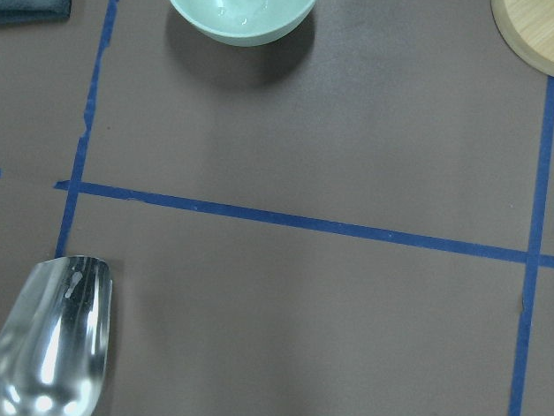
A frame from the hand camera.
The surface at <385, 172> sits 0.35m from the camera.
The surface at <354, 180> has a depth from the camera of 0.36m.
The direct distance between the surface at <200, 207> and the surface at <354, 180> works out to 0.14m.
